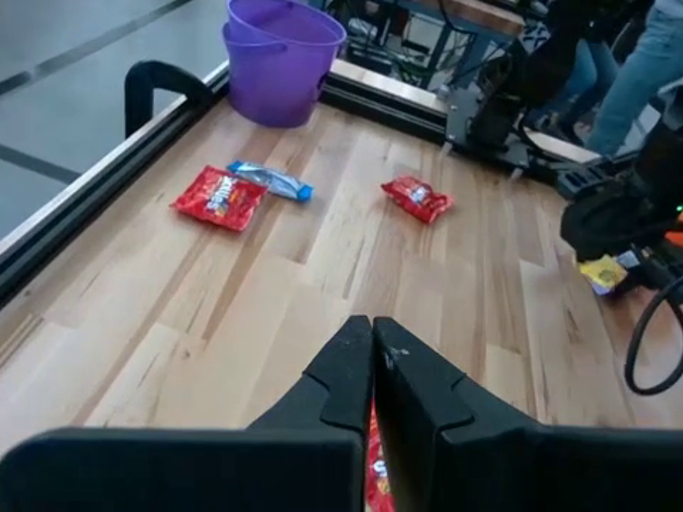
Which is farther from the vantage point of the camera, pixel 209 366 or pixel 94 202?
pixel 94 202

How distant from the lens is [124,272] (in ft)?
1.197

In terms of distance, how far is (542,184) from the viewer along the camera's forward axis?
26.86 inches

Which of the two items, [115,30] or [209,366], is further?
[115,30]

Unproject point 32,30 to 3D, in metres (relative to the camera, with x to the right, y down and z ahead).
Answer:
(-1.608, -1.172, 2.349)

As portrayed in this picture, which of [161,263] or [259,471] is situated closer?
[259,471]

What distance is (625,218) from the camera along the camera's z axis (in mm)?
428

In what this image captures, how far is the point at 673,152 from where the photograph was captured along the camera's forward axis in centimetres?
38.6

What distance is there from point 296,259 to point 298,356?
106mm

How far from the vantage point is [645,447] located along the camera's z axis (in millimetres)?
36

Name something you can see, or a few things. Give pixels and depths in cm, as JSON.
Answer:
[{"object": "black frame rail", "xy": [44, 243], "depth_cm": 34.6}]

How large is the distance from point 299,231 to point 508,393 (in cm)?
24.1

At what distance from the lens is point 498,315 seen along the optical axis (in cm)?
45.1

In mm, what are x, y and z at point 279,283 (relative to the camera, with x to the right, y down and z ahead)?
(-54, 24, 402)

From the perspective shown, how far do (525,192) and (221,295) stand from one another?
46.2cm

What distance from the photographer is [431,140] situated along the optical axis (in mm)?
678

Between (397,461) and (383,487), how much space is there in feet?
0.812

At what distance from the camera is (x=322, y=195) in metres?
0.512
